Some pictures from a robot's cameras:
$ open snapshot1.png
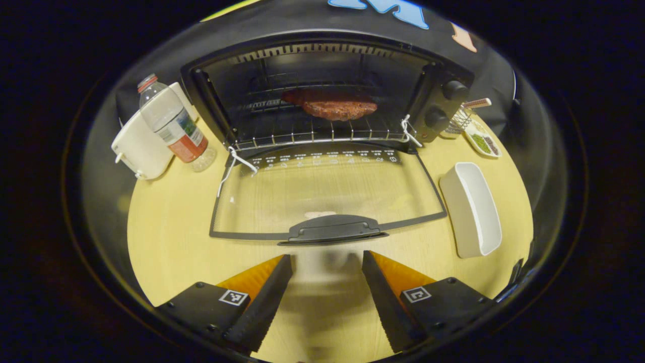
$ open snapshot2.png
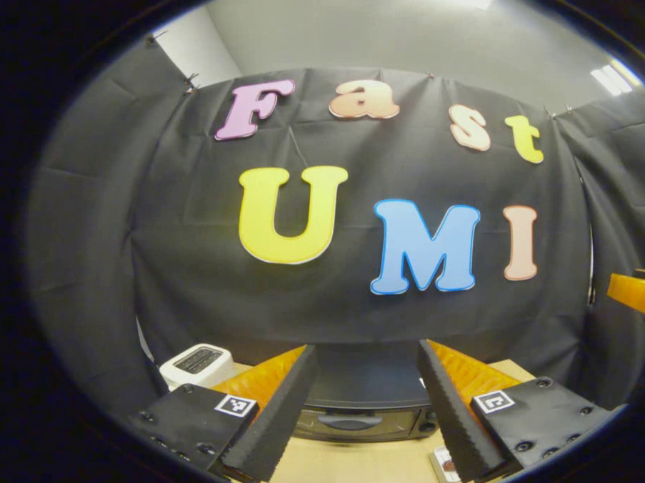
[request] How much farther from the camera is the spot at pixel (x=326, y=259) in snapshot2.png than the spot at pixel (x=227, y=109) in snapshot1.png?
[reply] 49.5cm
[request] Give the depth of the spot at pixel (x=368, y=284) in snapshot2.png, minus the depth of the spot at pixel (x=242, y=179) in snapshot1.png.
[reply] 42.9cm
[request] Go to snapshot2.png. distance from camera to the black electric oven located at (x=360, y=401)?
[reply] 33.2cm
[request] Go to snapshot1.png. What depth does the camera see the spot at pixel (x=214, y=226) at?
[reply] 18.1cm
